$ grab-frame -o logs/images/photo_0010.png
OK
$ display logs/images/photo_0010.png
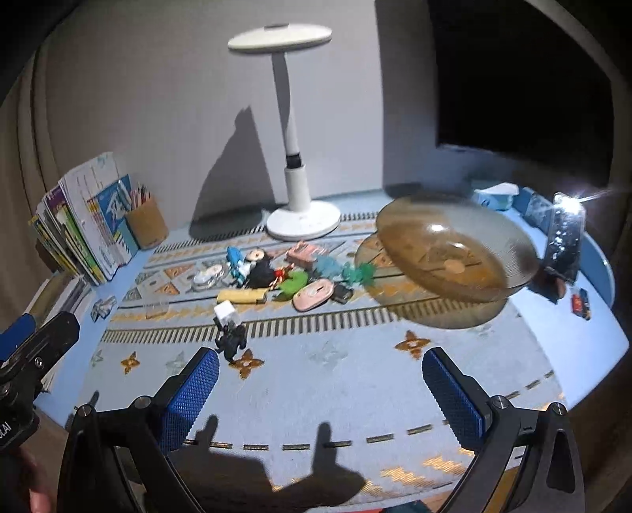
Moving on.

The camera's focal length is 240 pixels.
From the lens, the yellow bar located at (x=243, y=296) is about 345 mm away.
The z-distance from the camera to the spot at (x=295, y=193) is 491 mm.
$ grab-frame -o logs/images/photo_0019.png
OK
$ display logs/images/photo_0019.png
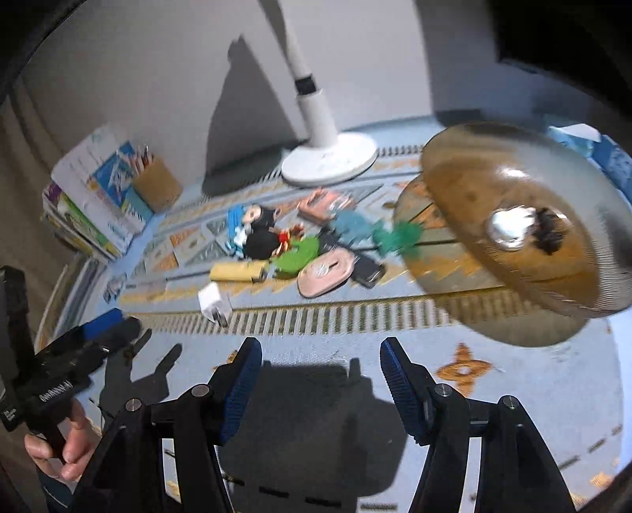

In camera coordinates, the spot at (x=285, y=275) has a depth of 253 mm.
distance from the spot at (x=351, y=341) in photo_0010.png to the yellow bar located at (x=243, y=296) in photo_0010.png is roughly 170 mm
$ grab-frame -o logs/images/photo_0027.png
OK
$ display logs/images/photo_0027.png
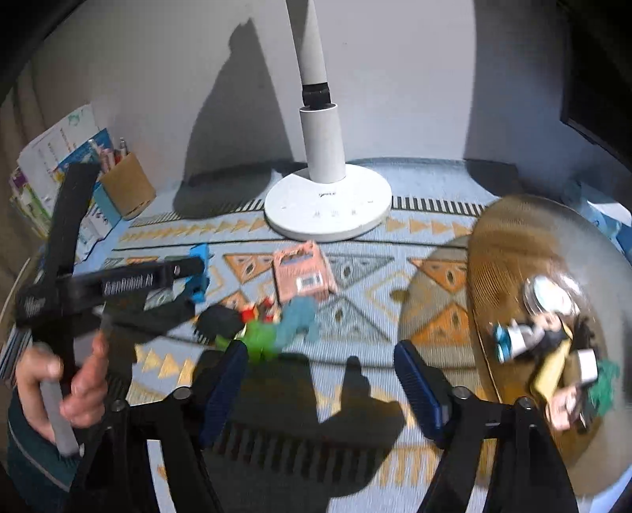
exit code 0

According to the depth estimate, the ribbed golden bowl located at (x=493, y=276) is 178 mm from the camera.
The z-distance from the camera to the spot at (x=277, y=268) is 213 mm.
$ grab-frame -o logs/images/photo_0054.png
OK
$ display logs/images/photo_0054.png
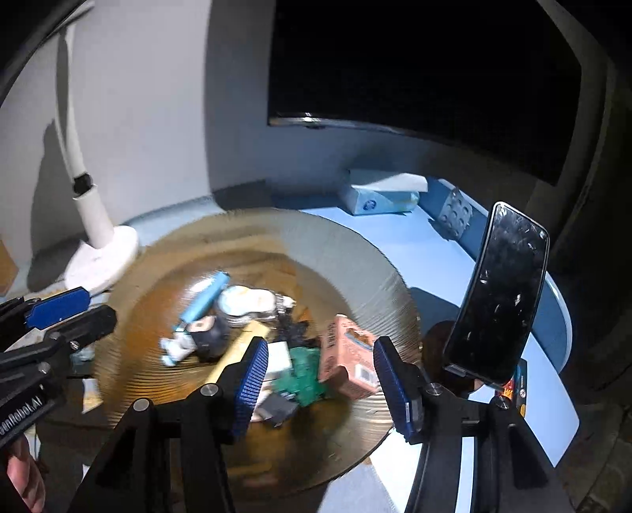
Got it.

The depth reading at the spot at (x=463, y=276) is 329 mm.
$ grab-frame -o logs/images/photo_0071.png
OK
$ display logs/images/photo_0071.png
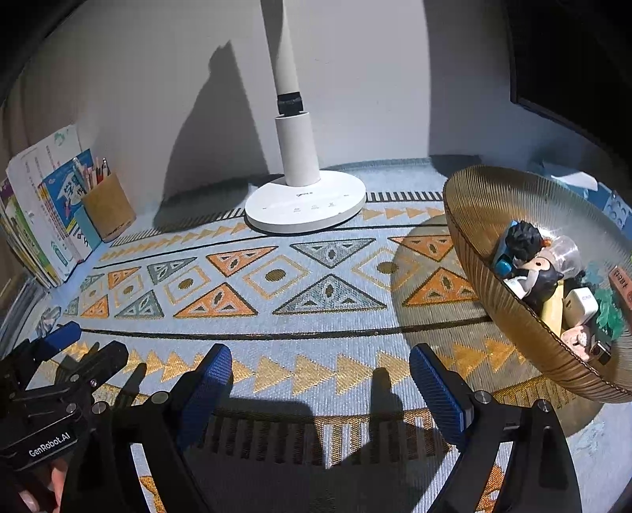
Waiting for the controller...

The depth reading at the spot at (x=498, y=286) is 88 mm.
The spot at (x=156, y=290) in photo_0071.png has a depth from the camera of 226 mm.
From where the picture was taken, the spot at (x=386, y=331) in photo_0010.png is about 287 mm away.
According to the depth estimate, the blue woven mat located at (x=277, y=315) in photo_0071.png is 184 mm from the camera.
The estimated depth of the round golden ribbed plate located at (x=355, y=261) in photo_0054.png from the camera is 249 mm.
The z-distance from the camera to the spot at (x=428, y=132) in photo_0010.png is 466 mm.
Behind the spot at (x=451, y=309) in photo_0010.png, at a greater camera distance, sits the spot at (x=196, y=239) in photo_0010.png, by 229 mm.
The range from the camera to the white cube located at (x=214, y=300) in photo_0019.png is 227 mm.
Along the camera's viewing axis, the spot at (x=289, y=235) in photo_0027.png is 257 mm out.
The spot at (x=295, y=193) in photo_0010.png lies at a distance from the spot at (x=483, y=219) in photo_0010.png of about 388 mm.
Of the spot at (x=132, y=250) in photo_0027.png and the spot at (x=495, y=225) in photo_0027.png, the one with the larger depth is the spot at (x=132, y=250) in photo_0027.png.
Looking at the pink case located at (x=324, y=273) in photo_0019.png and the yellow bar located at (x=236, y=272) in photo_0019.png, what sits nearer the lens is the pink case.
